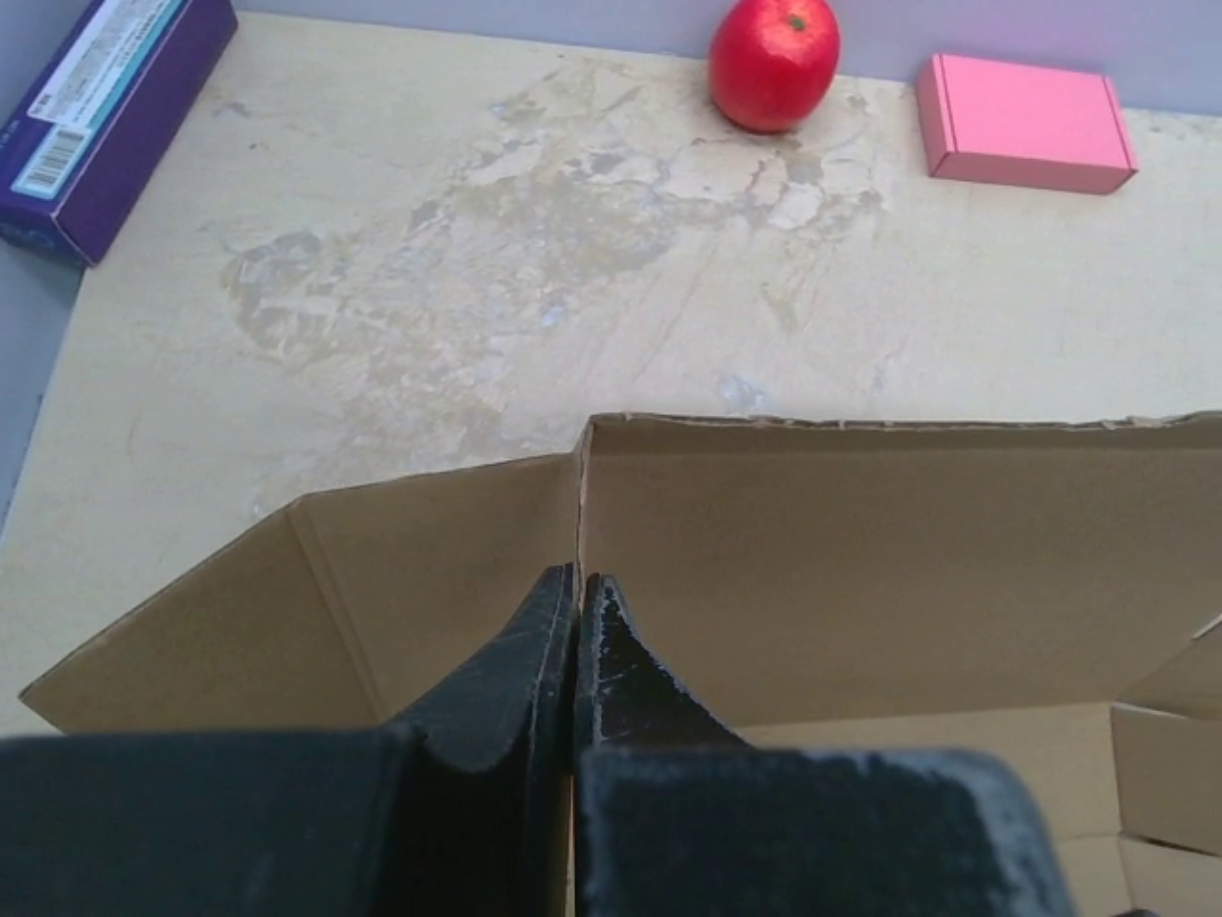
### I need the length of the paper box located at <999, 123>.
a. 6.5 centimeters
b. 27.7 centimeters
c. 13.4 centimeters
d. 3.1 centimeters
c. 13.4 centimeters

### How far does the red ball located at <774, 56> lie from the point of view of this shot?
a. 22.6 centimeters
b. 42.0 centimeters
b. 42.0 centimeters

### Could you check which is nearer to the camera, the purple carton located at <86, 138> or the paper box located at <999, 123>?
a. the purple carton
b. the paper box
a. the purple carton

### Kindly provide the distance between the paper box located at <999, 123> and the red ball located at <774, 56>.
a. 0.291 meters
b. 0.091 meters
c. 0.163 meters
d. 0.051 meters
c. 0.163 meters

